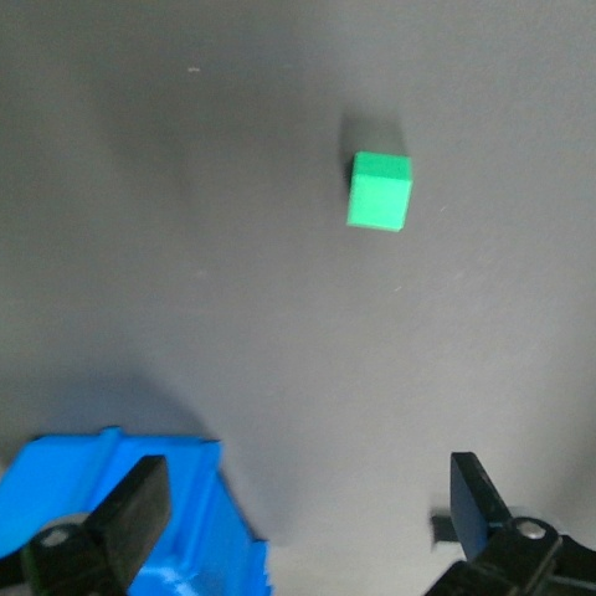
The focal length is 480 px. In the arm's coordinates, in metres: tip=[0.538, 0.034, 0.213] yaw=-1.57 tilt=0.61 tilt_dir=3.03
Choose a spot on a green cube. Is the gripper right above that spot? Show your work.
Green cube: at (380, 190)
Going straight down, the gripper lands at: (348, 186)
Error right in the image ≈ 0.022 m
Error up in the image ≈ 0.013 m
Image right, in the arm's axes = (cos(yaw), sin(yaw)) = (cos(-1.57), sin(-1.57)) = (0.001, -1.000)
Image up, in the arm's axes = (-sin(yaw), cos(yaw)) = (1.000, 0.001)
Move = error right × image right + error up × image up = 0.022 × (0.001, -1.000) + 0.013 × (1.000, 0.001) = (0.013, -0.022) m
New position = tip + move = (0.538, 0.034) + (0.013, -0.022) = (0.551, 0.012) m
Length of the move = √(0.013² + (-0.022)²) = 0.026 m
Lined up (within 0.02 m)? 0.026 ≥ 0.02, so no
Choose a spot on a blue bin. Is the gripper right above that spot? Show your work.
Blue bin: at (189, 535)
Going straight down, the gripper lands at: (348, 186)
Error right in the image ≈ -0.153 m
Error up in the image ≈ -0.319 m
Image right, in the arm's axes = (cos(yaw), sin(yaw)) = (cos(-1.57), sin(-1.57)) = (0.001, -1.000)
Image up, in the arm's axes = (-sin(yaw), cos(yaw)) = (1.000, 0.001)
Move = error right × image right + error up × image up = -0.153 × (0.001, -1.000) + (-0.319) × (1.000, 0.001) = (-0.319, 0.153) m
New position = tip + move = (0.538, 0.034) + (-0.319, 0.153) = (0.219, 0.187) m
Length of the move = √((-0.319)² + 0.153²) = 0.354 m
Lined up (within 0.02 m)? 0.354 ≥ 0.02, so no
